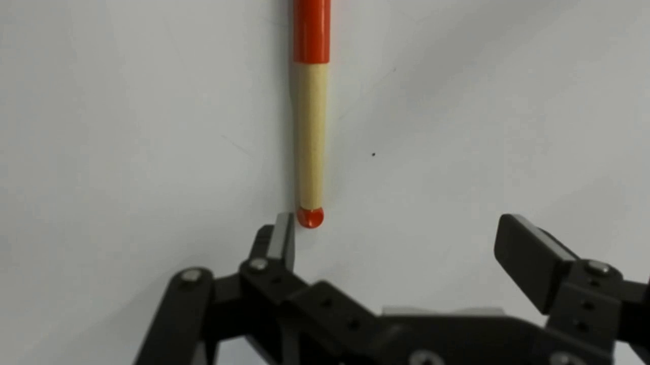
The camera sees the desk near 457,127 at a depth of 19.6 cm.
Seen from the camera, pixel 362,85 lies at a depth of 18.5 cm.
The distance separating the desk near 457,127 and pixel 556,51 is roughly 6.0 cm.
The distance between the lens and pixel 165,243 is 20.8 cm.
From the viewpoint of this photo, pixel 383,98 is 18.8 cm away.
